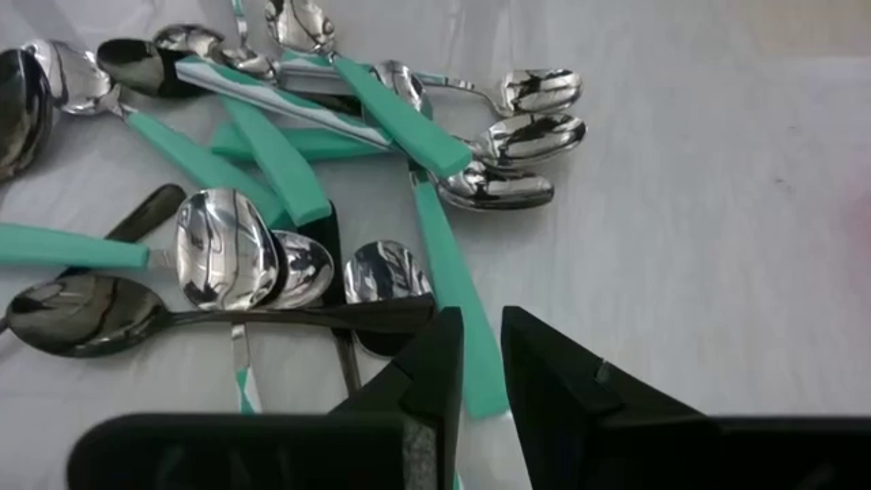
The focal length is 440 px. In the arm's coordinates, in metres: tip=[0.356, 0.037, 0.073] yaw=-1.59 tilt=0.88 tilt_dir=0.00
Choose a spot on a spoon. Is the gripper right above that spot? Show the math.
Spoon: pixel (25, 93)
Where the gripper would land: (467, 389)
Error right in the picture: about -0.224 m
Error up in the picture: about 0.141 m
Picture right, in the arm's axes = (cos(yaw), sin(yaw)) = (cos(-1.59), sin(-1.59)) = (-0.019, -1.000)
Picture up, in the arm's axes = (-sin(yaw), cos(yaw)) = (1.000, -0.019)
Move = error right * picture right + error up * picture up = -0.224 * (-0.019, -1.000) + 0.141 * (1.000, -0.019) = (0.145, 0.221) m
Target = tip + move = (0.356, 0.037) + (0.145, 0.221) = (0.501, 0.258) m
Length of the move = sqrt(0.145^2 + 0.221^2) = 0.264 m
Lined up (within 0.02 m)? 0.264 >= 0.02, so no
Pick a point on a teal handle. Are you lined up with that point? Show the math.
Teal handle: pixel (31, 245)
Where the gripper would land: (467, 389)
Error right in the picture: about -0.190 m
Error up in the picture: about 0.056 m
Picture right, in the arm's axes = (cos(yaw), sin(yaw)) = (cos(-1.59), sin(-1.59)) = (-0.019, -1.000)
Picture up, in the arm's axes = (-sin(yaw), cos(yaw)) = (1.000, -0.019)
Move = error right * picture right + error up * picture up = -0.190 * (-0.019, -1.000) + 0.056 * (1.000, -0.019) = (0.060, 0.189) m
Target = tip + move = (0.356, 0.037) + (0.060, 0.189) = (0.416, 0.226) m
Length of the move = sqrt(0.060^2 + 0.189^2) = 0.198 m
Lined up (within 0.02 m)? 0.198 >= 0.02, so no
